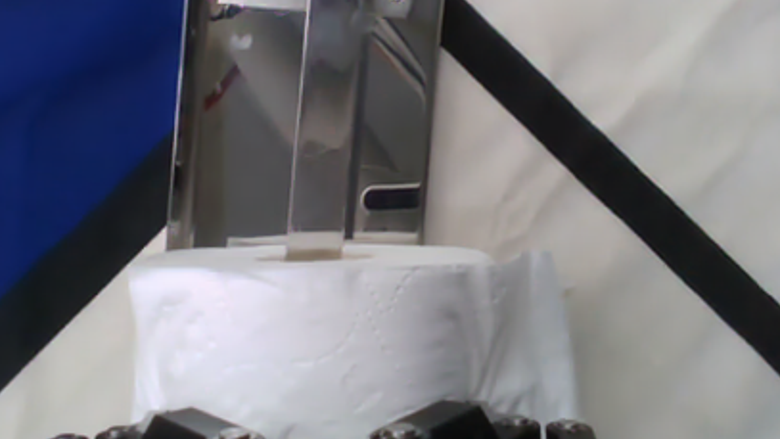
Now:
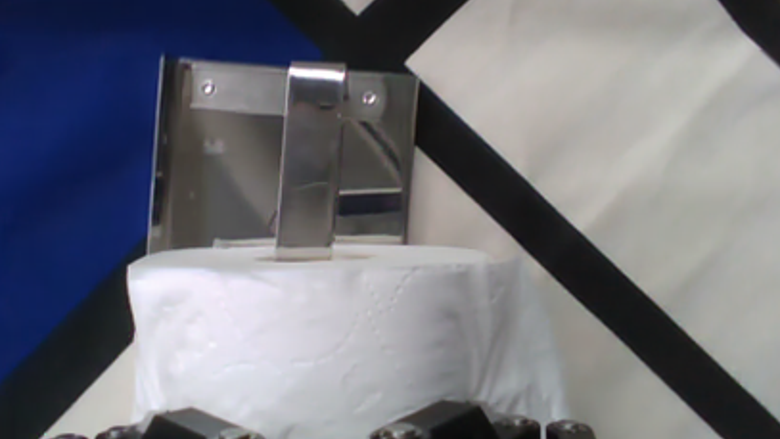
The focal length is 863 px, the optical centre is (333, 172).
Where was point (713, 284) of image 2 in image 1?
[733, 186]
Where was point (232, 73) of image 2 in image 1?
out of view
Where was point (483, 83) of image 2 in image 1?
out of view
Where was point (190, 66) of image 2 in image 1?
out of view
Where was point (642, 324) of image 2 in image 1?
[663, 225]
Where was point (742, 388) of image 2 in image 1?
[761, 289]
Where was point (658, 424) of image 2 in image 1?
[677, 323]
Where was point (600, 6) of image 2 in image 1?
out of view
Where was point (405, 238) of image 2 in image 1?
[429, 136]
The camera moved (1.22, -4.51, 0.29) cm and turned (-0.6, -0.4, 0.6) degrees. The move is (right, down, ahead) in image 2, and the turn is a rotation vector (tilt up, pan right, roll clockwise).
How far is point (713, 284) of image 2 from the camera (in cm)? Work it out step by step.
Match in image 1: (733, 186)
Lens distortion: small
With the camera's turn undone = (733, 186) rotated by (0.6, 0.4, -0.6) degrees = (740, 173)
Shift in y = 173 - 284 = -111 px
Pixels from centre = 173 - 172 = 1 px
Depth = (focal length * move down - pixels from centre * move ahead) / shift = (863 * (-4.51) - 1 * 0.29) / (-111) = (-3892.13 - 0.29) / (-111) = -3892.42 / (-111) = 35.1 cm
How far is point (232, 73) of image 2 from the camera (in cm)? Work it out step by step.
Match in image 1: out of view, so can't triangulate
Depth ~ 34.4 cm
